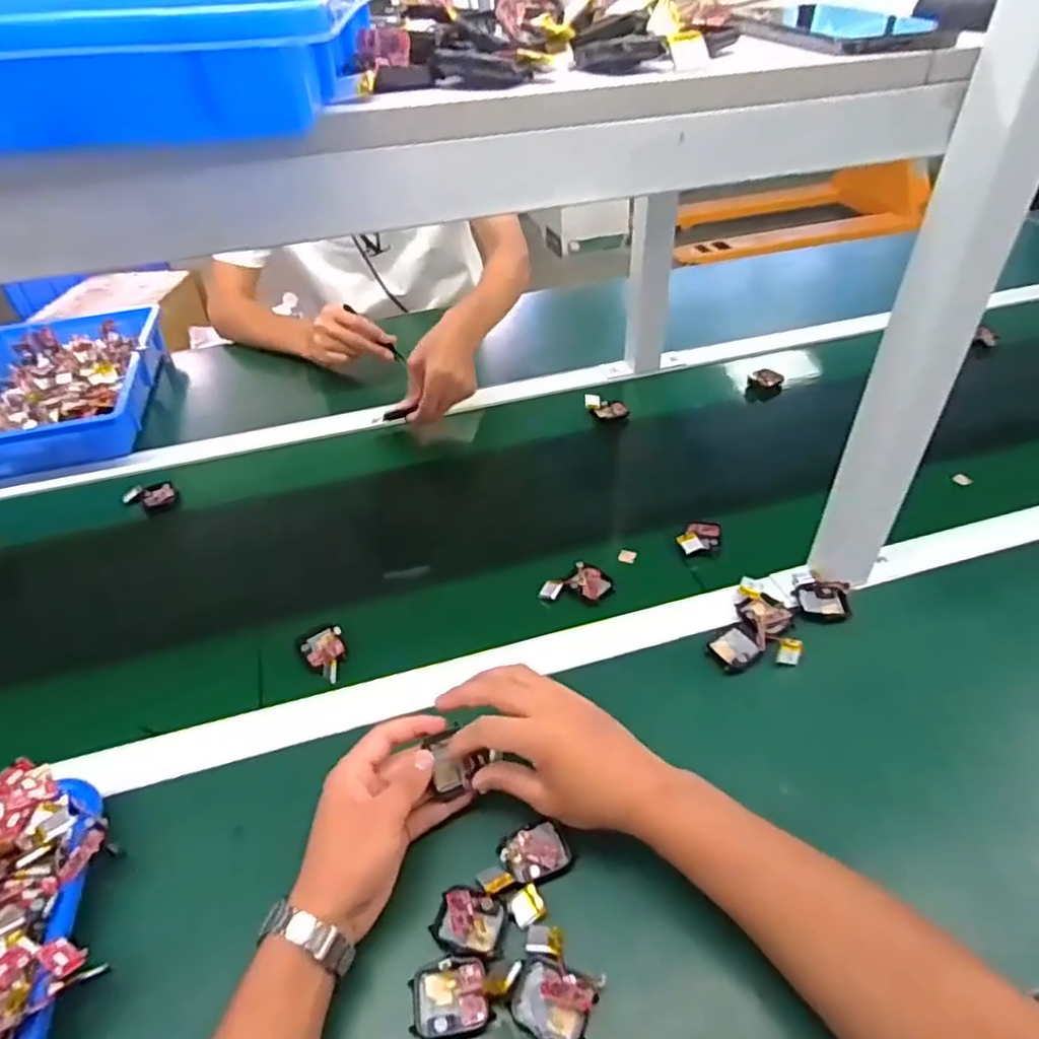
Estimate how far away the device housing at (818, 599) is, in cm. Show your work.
Edges: (796, 601), (849, 602)
Real size ≈ 4.8 cm
Size in pixels = sqrt((849 - 796)^2 + (602 - 601)^2) = 53 px
Focal length ≈ 670 px
Depth = focal length * real size / size in pixels = 670 * 4.8 / 53 = 60.7 cm
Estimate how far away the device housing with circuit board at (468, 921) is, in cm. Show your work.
Edges: (438, 911), (502, 935)
Real size ≈ 4.4 cm
Size in pixels = sqrt((502 - 438)^2 + (935 - 911)^2) = 68 px
Depth = focal length * real size / size in pixels = 670 * 4.4 / 68 = 43.4 cm
